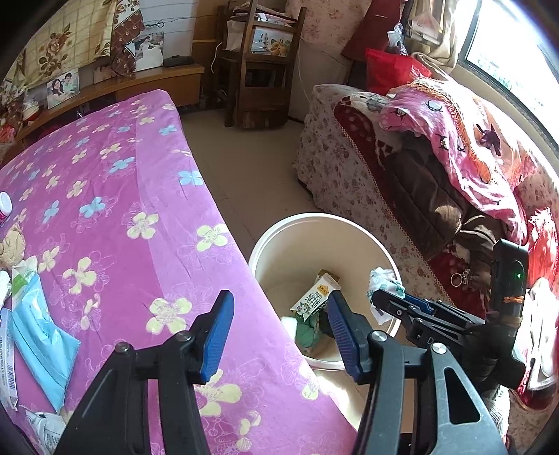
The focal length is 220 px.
1. From the camera's point of view, which is nearer: the pink flowered cloth seen at (115,196) or the draped sofa seen at (349,182)?
pink flowered cloth
2. What's farther from the viewpoint: the spot at pixel (406,110) or the spot at pixel (326,95)?
spot at pixel (326,95)
3. Quick one: the spot at pixel (385,281) or the spot at pixel (154,364), which is farther out from the camera?
spot at pixel (385,281)
4. Tell me the distance between the camera and the spot at pixel (259,77). Use cm. Leave out the unit.
110.8
